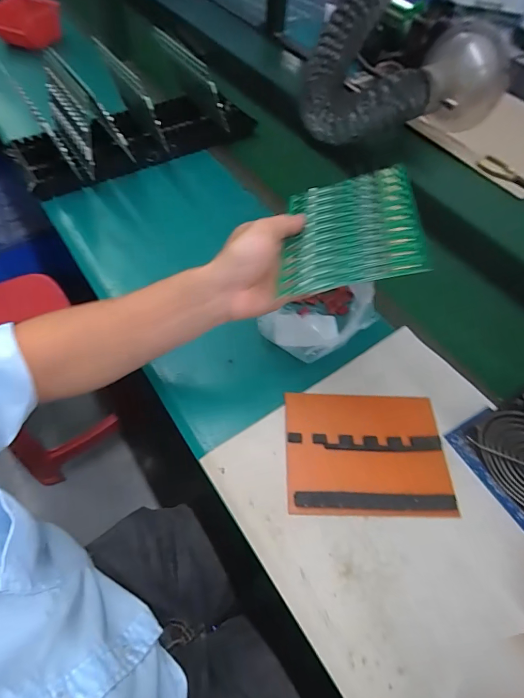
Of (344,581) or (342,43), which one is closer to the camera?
(344,581)

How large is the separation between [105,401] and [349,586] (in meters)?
1.006

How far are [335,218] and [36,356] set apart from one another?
0.319 m

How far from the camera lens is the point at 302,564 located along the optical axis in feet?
1.164

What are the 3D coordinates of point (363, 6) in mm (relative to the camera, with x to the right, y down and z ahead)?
(179, -604, 678)

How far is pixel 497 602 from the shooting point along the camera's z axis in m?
0.349

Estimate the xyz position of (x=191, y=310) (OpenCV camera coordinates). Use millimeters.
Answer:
(-63, -35, 347)

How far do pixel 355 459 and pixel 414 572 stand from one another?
0.113m

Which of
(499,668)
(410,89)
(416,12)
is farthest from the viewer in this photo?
(416,12)

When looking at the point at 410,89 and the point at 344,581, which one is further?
the point at 410,89

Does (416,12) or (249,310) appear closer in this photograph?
(249,310)

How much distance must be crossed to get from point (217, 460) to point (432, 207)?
1.795ft

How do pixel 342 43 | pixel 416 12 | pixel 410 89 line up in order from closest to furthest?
1. pixel 410 89
2. pixel 342 43
3. pixel 416 12

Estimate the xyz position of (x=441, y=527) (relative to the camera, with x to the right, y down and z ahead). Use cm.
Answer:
(17.7, 17.6, 38.0)

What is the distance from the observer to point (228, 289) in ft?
1.109

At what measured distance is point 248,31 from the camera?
3.492ft

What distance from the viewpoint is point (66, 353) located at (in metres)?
0.370

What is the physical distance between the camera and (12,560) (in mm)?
280

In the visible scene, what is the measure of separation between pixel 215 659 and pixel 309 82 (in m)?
0.911

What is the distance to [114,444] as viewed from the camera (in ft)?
3.812

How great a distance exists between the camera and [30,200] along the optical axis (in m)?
1.150

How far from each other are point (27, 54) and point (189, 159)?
50.4 centimetres

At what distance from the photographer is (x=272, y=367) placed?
468mm
